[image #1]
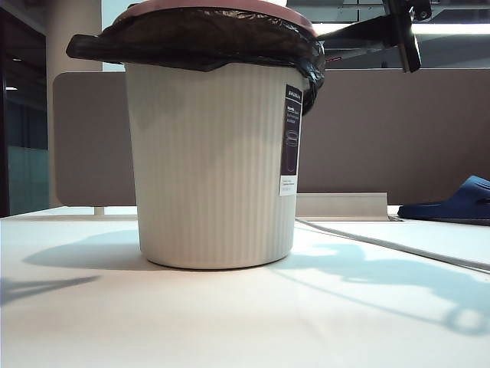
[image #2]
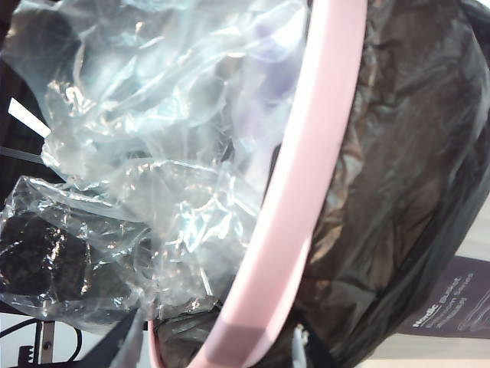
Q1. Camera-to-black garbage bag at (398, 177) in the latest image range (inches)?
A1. about 3.9 inches

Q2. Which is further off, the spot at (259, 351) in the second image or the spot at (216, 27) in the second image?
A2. the spot at (216, 27) in the second image

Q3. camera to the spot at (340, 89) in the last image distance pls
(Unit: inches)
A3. about 3.5 inches

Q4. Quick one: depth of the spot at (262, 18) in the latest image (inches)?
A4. about 4.5 inches

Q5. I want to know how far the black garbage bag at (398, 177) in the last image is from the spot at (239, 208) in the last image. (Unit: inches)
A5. about 2.3 inches

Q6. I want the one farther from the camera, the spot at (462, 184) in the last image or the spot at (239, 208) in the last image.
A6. the spot at (239, 208) in the last image

